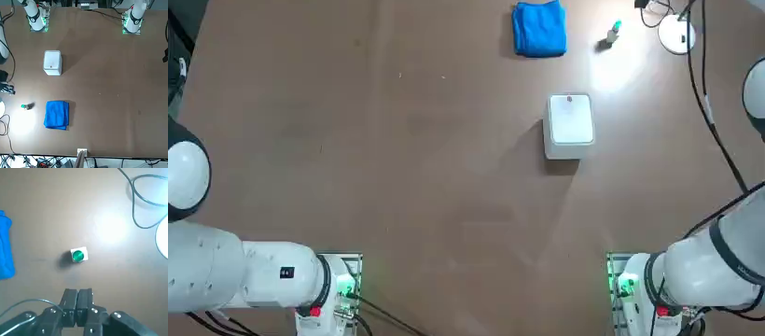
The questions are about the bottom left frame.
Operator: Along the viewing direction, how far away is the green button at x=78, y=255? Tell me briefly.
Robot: 11.1 in from the camera.
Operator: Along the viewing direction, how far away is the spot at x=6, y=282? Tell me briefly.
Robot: 14.7 in from the camera.
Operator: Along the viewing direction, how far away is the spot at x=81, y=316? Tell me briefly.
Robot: 4.3 in from the camera.
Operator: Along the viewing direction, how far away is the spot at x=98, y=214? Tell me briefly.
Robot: 13.8 in from the camera.
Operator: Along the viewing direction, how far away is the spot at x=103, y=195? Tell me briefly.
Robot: 13.6 in from the camera.
